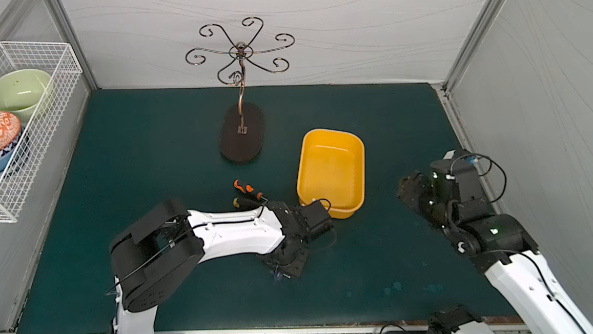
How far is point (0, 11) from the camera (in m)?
0.828
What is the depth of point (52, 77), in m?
0.709
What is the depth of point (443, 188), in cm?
59.1
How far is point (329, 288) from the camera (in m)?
0.843
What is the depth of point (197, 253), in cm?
46.5
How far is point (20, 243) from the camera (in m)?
0.886
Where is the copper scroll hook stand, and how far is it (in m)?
(232, 73), 0.798 m
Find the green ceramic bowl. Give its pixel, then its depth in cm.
(20, 91), 75.0 cm
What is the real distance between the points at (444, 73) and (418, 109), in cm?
16.5
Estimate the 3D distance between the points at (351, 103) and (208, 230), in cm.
80.8
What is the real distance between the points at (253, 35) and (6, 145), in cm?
55.4
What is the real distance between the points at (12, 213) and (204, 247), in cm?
34.1
